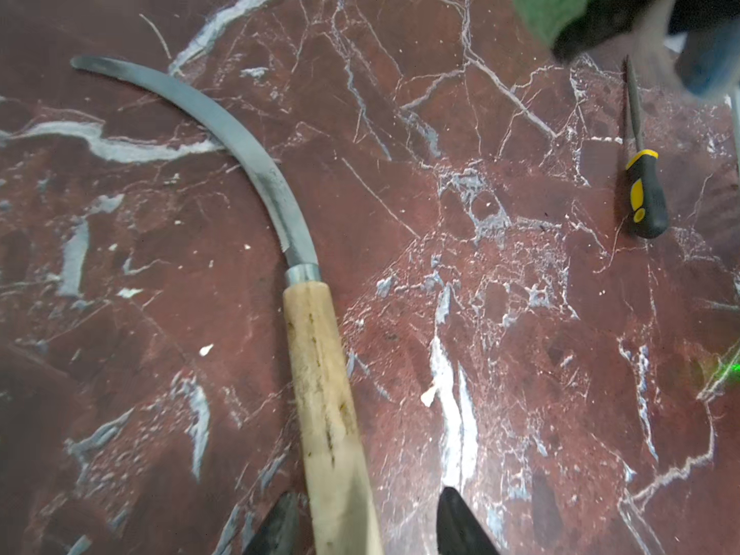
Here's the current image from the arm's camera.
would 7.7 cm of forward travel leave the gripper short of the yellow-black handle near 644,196 yes
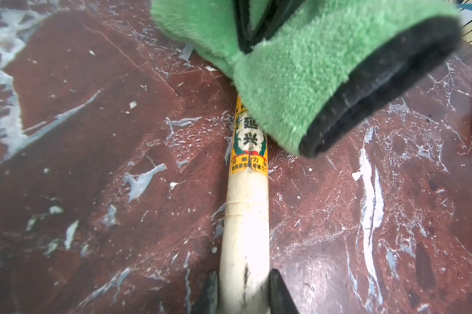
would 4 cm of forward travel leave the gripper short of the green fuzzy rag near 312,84 no
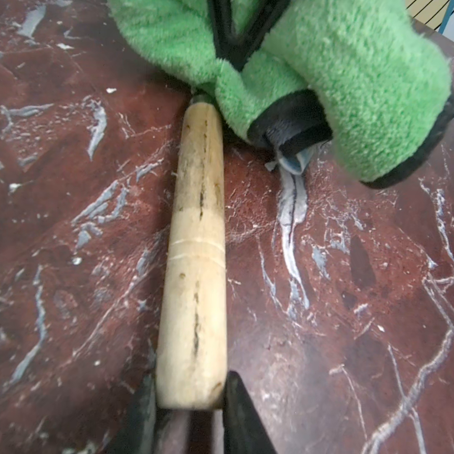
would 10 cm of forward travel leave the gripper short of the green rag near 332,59 no
